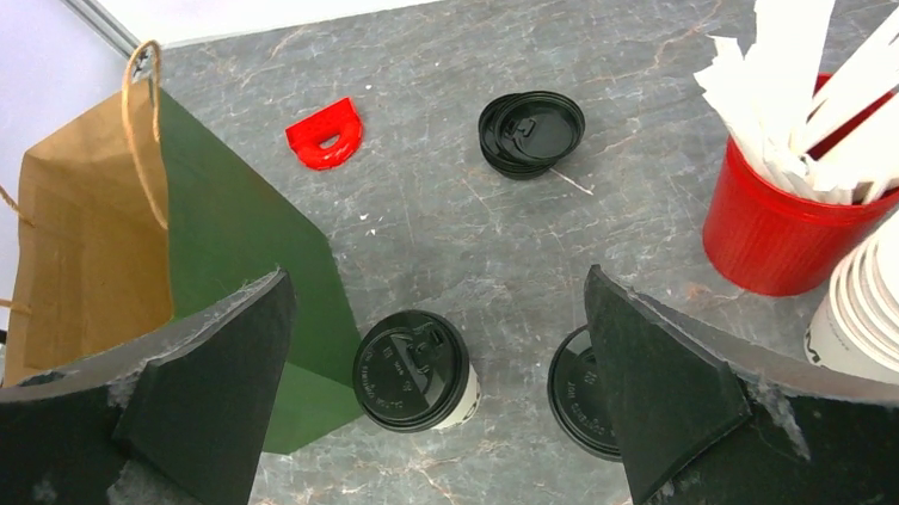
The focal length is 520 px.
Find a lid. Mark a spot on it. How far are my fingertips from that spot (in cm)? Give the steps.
Where the fingertips would meet: pixel (438, 282), depth ≈ 15.0 cm
Lid: pixel (578, 407), depth ≈ 33.0 cm
Ahead = object depth − fingertip depth = 33.0 − 15.0 = 18.0 cm
Right of the fingertips ≈ 8.8 cm
Down from the fingertips ≈ 10.1 cm
Straight-line distance = √(ahead² + right² + down²) = √(18.0² + 8.8² + 10.1²) = 22.4 cm
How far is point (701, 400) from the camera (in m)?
0.083
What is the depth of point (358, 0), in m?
0.786
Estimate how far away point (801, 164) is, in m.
0.264
